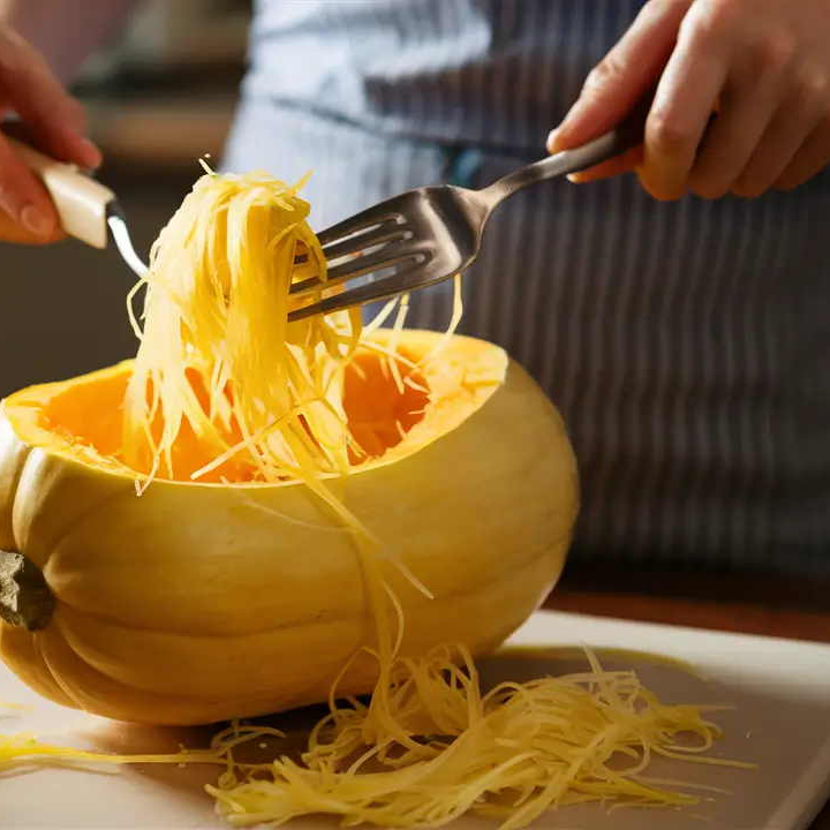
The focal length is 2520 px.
[INFO] larger camera distance the metal fork or the spot at <730, 445>: the spot at <730, 445>
[INFO] distance from camera to the spot at <240, 395>: 795 mm
[INFO] the spot at <518, 528> distance from viewpoint: 786 mm
[INFO] point-to-point distance the metal fork @ <435, 229>–the spot at <240, 395>: 81 mm
[INFO] the spot at <714, 173> depth value: 847 mm
